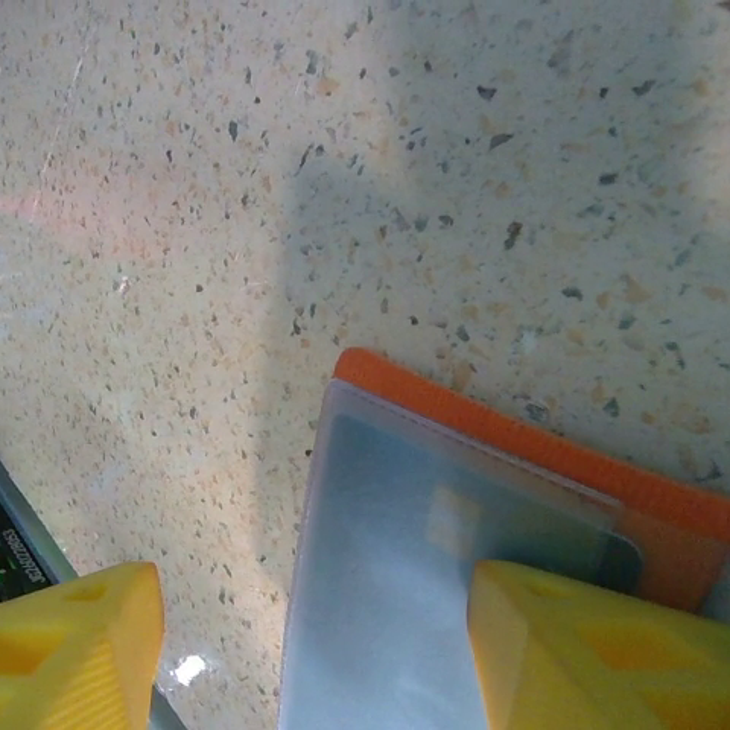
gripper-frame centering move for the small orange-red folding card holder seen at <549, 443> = Right by 3.4 centimetres / up by 2.4 centimetres.
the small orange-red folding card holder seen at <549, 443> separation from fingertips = 4.2 centimetres.
